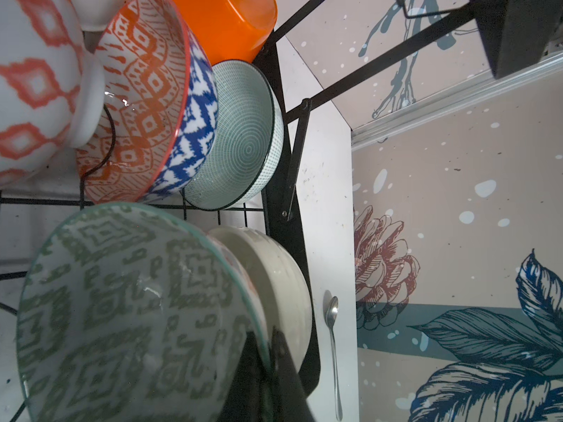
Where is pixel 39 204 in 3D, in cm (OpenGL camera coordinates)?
(-15.4, 0.4, -14.1)

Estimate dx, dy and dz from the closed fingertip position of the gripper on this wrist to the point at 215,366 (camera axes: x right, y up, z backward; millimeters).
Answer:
(-28, -29, -31)

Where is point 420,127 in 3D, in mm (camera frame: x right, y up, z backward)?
(340, 194, -611)

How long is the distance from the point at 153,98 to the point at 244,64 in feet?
0.23

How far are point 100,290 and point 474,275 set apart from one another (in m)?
0.55

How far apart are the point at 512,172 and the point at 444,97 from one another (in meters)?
0.22

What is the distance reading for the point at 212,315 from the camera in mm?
130

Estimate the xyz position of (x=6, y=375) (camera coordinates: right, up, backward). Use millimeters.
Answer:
(-151, -84, -121)

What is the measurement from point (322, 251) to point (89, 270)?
348mm

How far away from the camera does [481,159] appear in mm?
500

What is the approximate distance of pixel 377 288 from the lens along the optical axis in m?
0.54

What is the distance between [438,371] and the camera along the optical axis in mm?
431

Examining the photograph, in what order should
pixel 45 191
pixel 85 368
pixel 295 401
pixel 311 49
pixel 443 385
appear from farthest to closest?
pixel 311 49
pixel 443 385
pixel 45 191
pixel 85 368
pixel 295 401

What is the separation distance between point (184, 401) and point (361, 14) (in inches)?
23.47

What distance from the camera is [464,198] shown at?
49.5 centimetres

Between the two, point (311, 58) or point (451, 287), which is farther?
point (311, 58)

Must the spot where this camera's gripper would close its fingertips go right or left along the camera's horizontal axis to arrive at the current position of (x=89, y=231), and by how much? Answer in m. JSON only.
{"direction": "left", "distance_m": 0.076}

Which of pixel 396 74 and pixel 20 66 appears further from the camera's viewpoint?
pixel 396 74

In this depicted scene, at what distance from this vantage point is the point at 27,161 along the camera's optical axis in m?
0.08

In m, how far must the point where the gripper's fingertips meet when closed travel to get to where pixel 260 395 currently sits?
0.02

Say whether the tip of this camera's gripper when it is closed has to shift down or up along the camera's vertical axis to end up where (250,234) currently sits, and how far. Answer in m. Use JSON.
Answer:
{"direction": "up", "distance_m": 0.034}

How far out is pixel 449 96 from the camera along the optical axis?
0.57 m

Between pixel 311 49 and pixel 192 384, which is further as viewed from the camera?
pixel 311 49

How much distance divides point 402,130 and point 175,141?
662 millimetres

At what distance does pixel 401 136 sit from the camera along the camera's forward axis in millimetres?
634

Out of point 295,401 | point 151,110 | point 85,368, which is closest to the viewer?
point 295,401

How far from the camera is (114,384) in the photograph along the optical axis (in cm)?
12.0
